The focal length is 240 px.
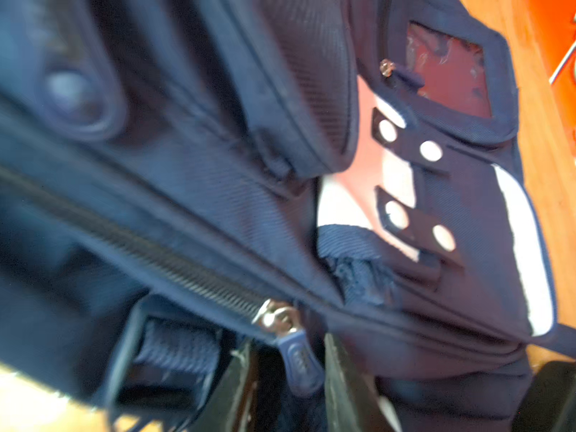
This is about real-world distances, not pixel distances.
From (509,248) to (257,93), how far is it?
195 mm

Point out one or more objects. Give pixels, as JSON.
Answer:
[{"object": "zip", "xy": [177, 273]}]

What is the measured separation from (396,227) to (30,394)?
22.6cm

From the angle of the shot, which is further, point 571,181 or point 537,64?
point 537,64

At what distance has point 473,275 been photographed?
14.5 cm

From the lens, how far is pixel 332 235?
95 millimetres

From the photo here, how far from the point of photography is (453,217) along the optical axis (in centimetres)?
15.5

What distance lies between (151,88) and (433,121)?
0.191 m

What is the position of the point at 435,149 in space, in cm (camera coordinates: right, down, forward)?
(10.0, -4.2, 16.2)

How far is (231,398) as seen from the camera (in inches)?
2.56

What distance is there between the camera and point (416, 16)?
0.214 meters

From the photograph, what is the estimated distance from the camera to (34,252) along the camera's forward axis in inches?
2.63

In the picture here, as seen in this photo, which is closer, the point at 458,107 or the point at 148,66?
the point at 148,66

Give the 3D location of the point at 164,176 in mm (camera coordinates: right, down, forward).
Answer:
(-32, -10, 62)

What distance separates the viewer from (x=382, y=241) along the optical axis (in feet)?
0.332

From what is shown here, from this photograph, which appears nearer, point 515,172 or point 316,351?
point 316,351

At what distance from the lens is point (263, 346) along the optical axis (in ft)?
0.280

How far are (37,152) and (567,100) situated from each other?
52.7cm
